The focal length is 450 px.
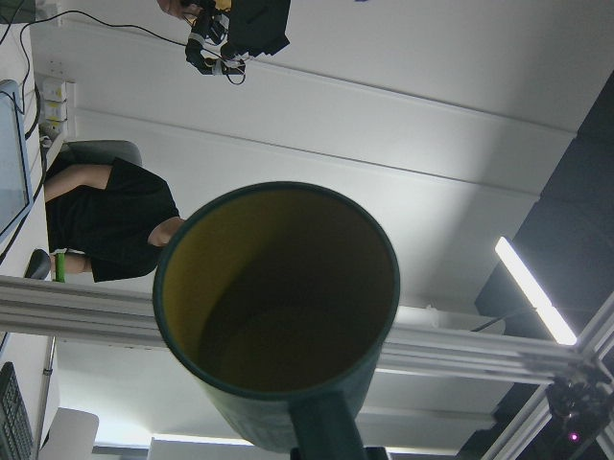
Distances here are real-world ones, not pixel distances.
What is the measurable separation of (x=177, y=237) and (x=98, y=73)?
240.2 cm

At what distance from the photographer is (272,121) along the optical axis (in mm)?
2407

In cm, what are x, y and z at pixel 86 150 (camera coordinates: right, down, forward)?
(-83.8, -31.1, 169.4)

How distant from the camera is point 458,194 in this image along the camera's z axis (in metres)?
2.77

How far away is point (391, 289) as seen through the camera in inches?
5.39

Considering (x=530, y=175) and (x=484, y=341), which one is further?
(x=530, y=175)

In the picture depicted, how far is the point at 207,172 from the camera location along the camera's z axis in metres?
2.53

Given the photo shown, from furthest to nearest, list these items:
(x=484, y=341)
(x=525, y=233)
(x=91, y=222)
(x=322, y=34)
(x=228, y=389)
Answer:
(x=525, y=233) > (x=322, y=34) > (x=91, y=222) > (x=484, y=341) > (x=228, y=389)

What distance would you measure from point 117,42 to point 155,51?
0.18 metres

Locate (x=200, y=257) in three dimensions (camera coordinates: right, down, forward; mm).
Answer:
(-38, 9, 157)

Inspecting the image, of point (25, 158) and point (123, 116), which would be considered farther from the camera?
point (123, 116)

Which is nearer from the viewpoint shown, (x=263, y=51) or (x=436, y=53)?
(x=263, y=51)

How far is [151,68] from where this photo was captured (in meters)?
2.20

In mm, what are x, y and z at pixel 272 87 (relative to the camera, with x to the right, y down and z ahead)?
(-179, -753, 2313)

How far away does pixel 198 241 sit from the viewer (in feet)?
0.50

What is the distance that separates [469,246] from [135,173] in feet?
7.22

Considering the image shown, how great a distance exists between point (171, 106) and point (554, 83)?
2.08 m

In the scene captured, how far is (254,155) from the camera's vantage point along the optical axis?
2.50 metres

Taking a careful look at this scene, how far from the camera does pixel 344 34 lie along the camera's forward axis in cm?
220.7

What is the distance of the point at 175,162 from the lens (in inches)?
97.45

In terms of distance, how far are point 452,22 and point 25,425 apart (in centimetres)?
238.1

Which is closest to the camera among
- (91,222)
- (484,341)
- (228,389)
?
(228,389)

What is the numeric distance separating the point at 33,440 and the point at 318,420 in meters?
1.50
